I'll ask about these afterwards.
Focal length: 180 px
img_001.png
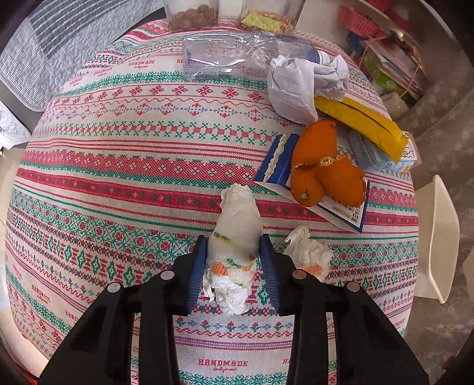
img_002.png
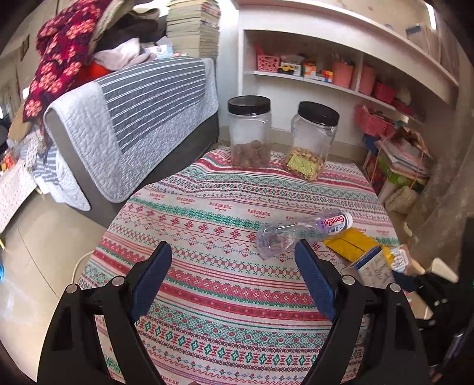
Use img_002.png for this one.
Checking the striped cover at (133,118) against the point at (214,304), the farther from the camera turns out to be the striped cover at (133,118).
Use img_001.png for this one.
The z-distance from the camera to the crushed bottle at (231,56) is 6 in.
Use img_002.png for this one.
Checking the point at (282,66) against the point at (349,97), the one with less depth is the point at (282,66).
